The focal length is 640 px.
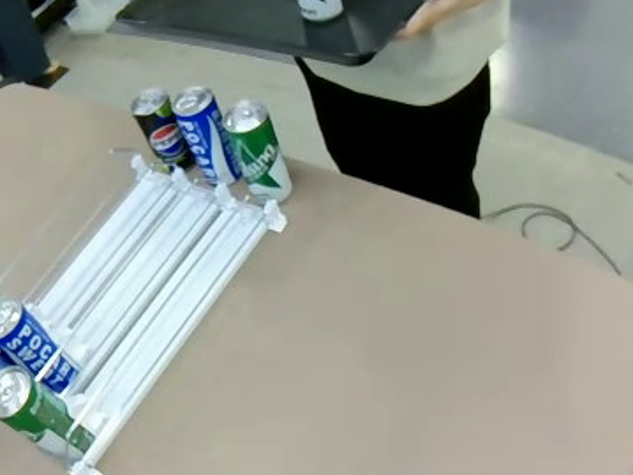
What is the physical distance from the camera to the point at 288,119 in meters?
2.19

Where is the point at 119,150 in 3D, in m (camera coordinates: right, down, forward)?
(-0.288, -0.132, 0.911)

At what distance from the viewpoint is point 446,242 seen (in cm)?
70.4

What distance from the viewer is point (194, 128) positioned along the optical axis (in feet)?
2.44

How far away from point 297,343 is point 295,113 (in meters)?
1.62

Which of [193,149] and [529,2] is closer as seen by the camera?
[193,149]

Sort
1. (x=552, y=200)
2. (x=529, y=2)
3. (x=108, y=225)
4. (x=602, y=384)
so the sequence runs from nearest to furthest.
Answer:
(x=602, y=384) < (x=108, y=225) < (x=552, y=200) < (x=529, y=2)

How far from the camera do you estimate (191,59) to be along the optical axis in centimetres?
253.1

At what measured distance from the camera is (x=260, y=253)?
743mm

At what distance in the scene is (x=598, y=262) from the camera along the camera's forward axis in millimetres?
1661

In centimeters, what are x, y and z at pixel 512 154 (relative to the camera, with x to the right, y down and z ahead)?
(61.4, -26.5, 194.2)

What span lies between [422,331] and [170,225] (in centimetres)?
34.4

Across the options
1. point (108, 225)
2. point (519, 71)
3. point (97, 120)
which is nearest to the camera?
point (108, 225)

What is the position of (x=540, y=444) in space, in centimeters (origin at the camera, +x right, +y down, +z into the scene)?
(21.4, 18.5, 55.3)

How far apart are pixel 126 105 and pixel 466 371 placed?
7.035ft

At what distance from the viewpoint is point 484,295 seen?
0.66 m

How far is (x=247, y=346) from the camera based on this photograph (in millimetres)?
671

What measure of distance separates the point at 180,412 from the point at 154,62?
2219mm

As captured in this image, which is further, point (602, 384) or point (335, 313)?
point (335, 313)

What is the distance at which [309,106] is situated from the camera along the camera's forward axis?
7.231 ft

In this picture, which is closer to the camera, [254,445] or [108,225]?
[254,445]

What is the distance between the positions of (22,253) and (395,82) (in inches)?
23.00
